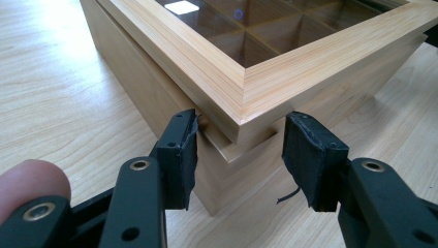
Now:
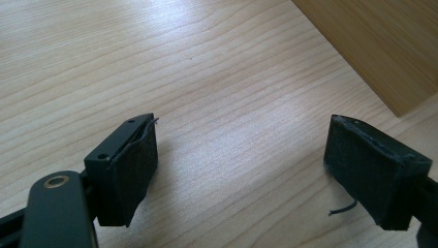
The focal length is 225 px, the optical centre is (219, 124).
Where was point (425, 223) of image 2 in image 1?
on the gripper
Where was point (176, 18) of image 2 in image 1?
[37, 148]
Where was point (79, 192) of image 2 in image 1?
on the gripper
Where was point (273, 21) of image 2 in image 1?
[126, 141]
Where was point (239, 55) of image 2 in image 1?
[91, 179]
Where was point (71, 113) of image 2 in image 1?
out of view
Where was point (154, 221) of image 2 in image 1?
out of view
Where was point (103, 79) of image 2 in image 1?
out of view
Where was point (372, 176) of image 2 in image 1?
on the gripper
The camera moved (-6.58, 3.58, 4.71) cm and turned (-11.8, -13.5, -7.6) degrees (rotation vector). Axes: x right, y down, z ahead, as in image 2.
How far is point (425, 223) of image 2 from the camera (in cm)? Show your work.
Same point in image 1: it moves with the camera, so can't triangulate
Depth by eye ≈ 5.9 cm
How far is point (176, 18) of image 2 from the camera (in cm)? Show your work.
Same point in image 1: (37, 148)
Lens distortion: small
With the camera's turn undone = (37, 148) rotated by (11.8, 13.5, 7.6) degrees = (112, 83)
Parallax in y = 83 - 18 = 65 px
Pixels from centre = 83 - 124 = -41 px
Depth = (focal length * move down - pixels from centre * move ahead) / parallax = (225 * 3.58 - (-41) * 4.71) / 65 = (805.5 - (-193.11)) / 65 = 998.61 / 65 = 15.4 cm
